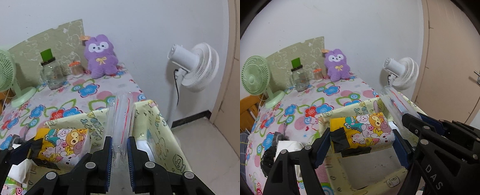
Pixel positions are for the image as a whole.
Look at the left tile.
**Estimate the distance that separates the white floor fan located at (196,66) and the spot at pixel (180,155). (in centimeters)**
Around 58.4 centimeters, point to point.

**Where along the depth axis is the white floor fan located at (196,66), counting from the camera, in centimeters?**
It's 55.3 centimeters away.

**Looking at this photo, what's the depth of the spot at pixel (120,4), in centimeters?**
Around 52.1 centimeters.

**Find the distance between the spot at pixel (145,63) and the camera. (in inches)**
Around 28.6 inches.

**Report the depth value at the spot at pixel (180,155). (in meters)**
Around 0.120 meters.

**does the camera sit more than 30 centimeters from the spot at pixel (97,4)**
Yep.

